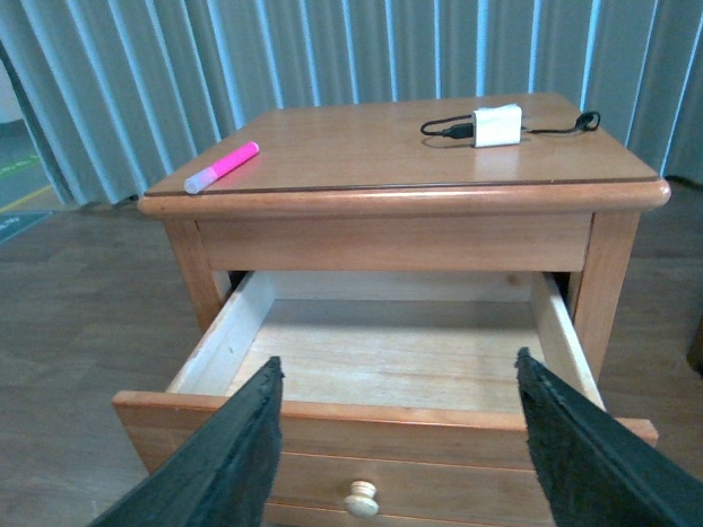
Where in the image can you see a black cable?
[458, 131]

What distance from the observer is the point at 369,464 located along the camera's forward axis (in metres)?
0.32

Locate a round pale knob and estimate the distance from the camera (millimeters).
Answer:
(361,501), 314 millimeters

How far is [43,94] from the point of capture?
173.3 cm

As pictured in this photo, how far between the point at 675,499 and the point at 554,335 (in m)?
0.40

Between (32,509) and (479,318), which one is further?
(32,509)

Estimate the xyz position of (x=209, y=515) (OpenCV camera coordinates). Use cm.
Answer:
(-1.9, 3.4, 6.1)

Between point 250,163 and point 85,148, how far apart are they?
165.2 cm

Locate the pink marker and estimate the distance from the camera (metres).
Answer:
[222, 167], 0.473 metres

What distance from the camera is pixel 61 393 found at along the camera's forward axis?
95.0 cm

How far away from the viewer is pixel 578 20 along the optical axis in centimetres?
130.7

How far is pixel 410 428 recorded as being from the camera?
11.45 inches

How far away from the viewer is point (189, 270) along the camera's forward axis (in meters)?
0.49

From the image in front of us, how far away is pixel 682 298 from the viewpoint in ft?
3.29

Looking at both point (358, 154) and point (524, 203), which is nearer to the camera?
point (524, 203)

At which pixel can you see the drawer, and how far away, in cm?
(388,420), 29.3 cm

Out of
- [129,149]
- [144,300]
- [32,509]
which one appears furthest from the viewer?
[129,149]

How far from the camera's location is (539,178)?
38.4 cm

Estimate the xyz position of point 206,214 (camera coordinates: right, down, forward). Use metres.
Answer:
(-0.141, -0.047, 0.439)

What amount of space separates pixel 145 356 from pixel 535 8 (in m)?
1.43

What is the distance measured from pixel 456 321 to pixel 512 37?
118.6 centimetres
